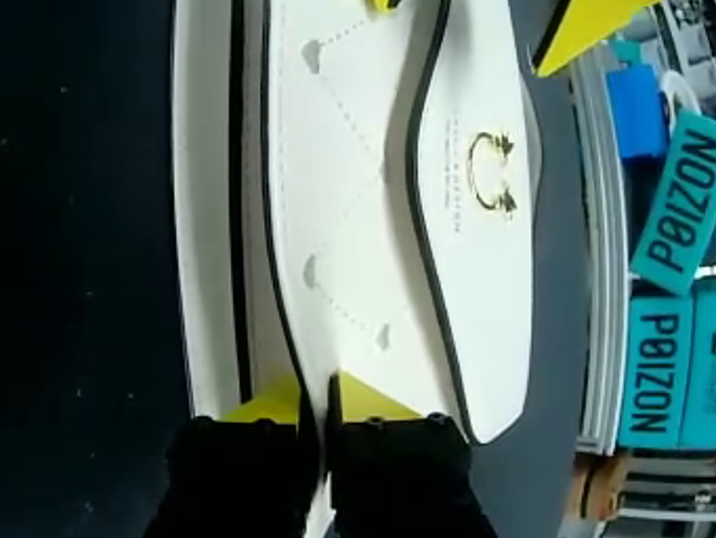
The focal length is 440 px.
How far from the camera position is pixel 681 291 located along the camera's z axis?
2.400 ft

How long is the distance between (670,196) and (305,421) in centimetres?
90.3

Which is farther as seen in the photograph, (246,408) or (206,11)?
(206,11)

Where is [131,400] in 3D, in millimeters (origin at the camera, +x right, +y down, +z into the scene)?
(-58, 36, 103)

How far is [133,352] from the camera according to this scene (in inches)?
4.09

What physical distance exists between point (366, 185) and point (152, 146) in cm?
5.9

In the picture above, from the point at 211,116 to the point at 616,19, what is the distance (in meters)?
0.121

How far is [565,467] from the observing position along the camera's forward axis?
427 mm

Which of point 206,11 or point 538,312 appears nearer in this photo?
point 206,11

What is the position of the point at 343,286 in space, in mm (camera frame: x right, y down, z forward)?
(-4, 4, 110)

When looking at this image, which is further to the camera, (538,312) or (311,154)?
(538,312)

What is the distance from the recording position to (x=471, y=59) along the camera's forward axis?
14.3 centimetres

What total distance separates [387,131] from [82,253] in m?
0.088

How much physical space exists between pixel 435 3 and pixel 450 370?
127 mm

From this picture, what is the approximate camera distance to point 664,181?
71.9cm

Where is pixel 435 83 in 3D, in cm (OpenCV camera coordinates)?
(2.5, -5.7, 12.9)

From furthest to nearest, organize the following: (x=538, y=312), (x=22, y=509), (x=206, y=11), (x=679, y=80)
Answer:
(x=679, y=80) > (x=538, y=312) > (x=206, y=11) > (x=22, y=509)

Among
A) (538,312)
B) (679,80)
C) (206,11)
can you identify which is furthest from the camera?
(679,80)

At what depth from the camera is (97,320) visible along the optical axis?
97mm

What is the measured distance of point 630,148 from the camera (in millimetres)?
769

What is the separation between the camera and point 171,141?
0.363 feet

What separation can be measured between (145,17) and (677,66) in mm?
2816

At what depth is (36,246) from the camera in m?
0.085
